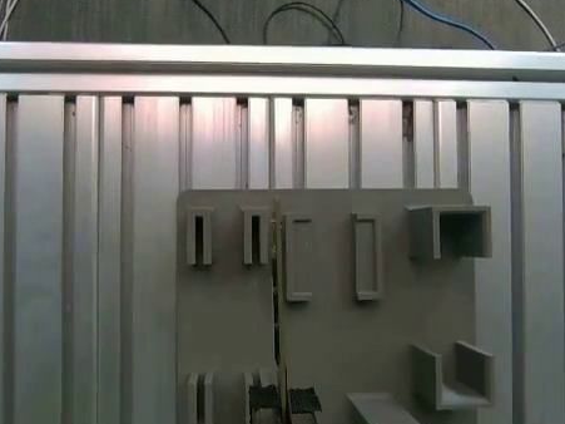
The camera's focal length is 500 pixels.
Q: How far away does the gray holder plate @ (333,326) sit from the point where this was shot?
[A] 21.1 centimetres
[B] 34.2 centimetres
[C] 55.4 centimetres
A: B
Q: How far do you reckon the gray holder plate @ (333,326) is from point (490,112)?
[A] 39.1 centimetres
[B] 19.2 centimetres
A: B
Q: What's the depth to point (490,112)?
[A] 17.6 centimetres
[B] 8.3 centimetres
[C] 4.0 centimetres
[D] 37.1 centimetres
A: D
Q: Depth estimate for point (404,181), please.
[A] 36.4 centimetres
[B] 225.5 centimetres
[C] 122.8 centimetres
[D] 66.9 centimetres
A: A
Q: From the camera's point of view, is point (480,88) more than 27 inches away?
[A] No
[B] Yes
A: A
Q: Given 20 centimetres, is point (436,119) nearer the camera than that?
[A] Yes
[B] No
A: B
